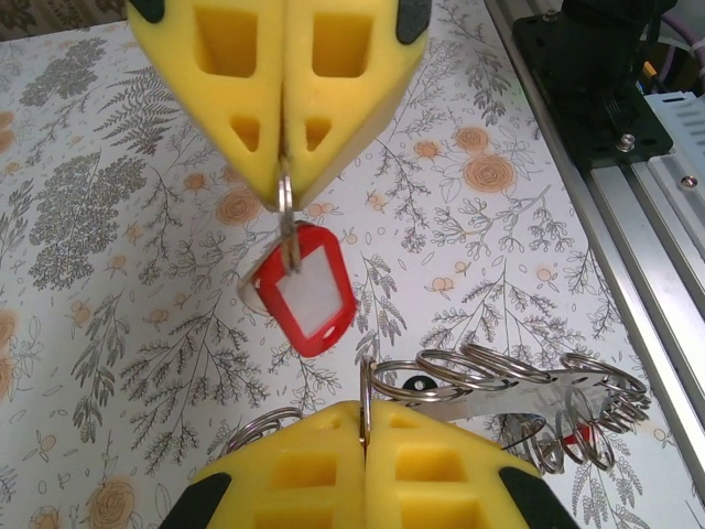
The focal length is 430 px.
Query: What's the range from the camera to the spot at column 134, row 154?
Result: 40.7 centimeters
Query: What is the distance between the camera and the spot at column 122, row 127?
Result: 43.3 centimeters
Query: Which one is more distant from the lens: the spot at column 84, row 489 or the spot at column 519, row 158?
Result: the spot at column 519, row 158
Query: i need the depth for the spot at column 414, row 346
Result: 27.1 centimeters
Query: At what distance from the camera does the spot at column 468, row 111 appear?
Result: 37.6 centimeters
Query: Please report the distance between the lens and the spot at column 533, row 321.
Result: 26.9 centimeters
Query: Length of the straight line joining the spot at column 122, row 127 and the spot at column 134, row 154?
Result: 5.1 centimeters
